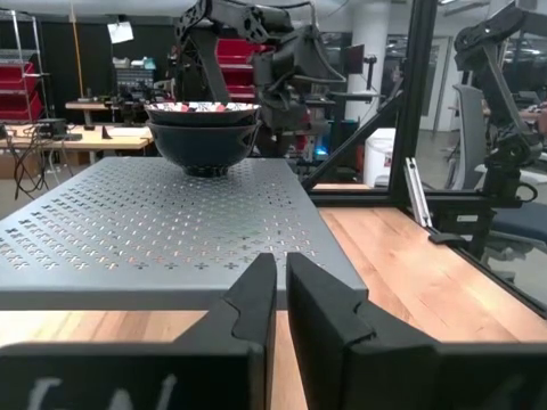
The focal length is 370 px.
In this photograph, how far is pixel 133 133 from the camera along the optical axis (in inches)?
83.90

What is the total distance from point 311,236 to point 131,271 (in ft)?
0.374

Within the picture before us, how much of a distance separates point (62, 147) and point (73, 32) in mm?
3267

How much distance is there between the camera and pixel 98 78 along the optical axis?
4412 mm

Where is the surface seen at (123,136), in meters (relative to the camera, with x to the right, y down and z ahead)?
(-0.866, -0.398, 2.074)

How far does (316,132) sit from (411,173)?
24.9cm

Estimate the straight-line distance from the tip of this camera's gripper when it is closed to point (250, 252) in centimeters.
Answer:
11.0

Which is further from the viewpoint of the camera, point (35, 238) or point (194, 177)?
point (194, 177)

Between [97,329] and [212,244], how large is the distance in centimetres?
23.4

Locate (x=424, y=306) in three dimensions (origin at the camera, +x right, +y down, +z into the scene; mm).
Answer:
(179, 121, 448)

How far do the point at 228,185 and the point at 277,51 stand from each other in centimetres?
31.0

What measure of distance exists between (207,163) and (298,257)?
10.68 inches

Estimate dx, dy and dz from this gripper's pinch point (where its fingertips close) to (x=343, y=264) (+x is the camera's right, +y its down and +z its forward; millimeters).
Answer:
(35, 13, 95)

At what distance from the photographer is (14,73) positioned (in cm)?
404.1

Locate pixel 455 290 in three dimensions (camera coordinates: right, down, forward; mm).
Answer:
(233, 111, 489)

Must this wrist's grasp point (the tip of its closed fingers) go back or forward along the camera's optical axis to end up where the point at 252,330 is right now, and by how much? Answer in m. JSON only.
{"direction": "back", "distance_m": 0.048}

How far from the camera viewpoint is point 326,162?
77.2 cm

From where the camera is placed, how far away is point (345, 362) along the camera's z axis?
62 millimetres

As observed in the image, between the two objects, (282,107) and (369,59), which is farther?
(369,59)

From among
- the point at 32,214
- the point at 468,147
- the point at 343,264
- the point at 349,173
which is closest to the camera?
the point at 343,264

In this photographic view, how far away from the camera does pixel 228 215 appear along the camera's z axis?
10.83 inches

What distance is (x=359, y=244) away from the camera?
0.615m

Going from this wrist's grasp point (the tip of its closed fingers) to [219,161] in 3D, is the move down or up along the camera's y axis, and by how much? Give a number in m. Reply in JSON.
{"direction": "up", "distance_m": 0.063}

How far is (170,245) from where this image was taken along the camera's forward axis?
0.223 metres

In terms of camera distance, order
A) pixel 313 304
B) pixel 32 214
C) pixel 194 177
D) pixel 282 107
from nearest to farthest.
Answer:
pixel 313 304 < pixel 32 214 < pixel 194 177 < pixel 282 107

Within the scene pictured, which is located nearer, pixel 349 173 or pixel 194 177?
pixel 194 177

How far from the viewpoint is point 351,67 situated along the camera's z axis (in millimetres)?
3690
